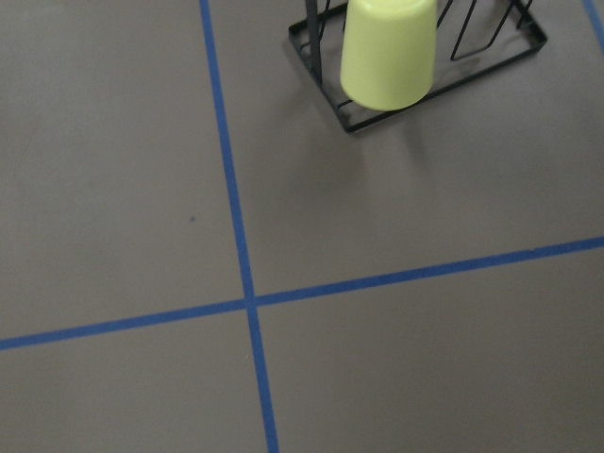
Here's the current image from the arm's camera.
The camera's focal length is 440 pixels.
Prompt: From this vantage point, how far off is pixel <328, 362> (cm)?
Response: Its depth is about 40.4 centimeters.

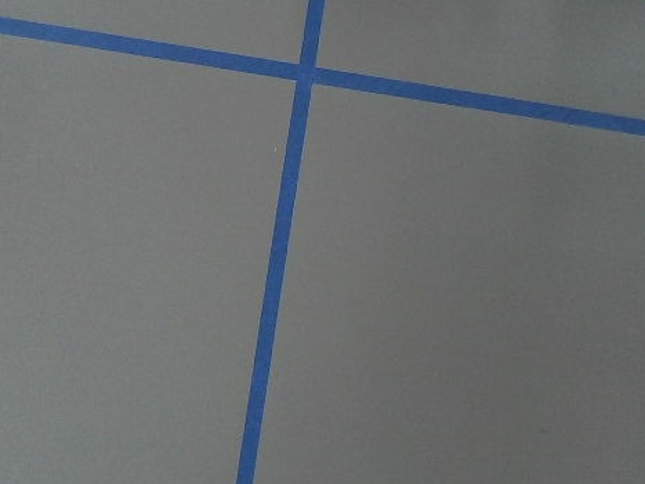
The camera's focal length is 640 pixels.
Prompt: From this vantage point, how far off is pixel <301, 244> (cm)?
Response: Its depth is about 39.6 centimeters.

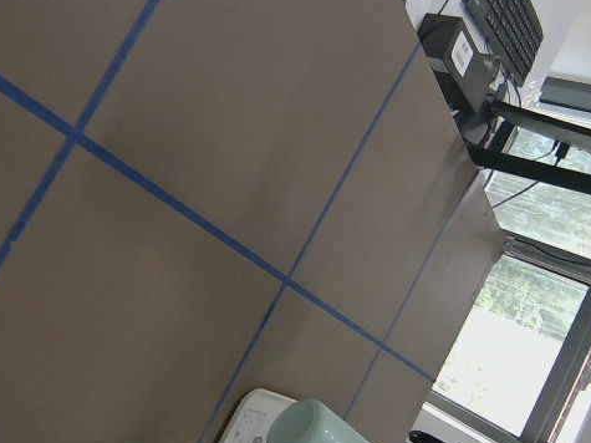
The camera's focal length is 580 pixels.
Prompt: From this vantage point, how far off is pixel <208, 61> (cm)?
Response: Its depth is about 56.7 centimeters.

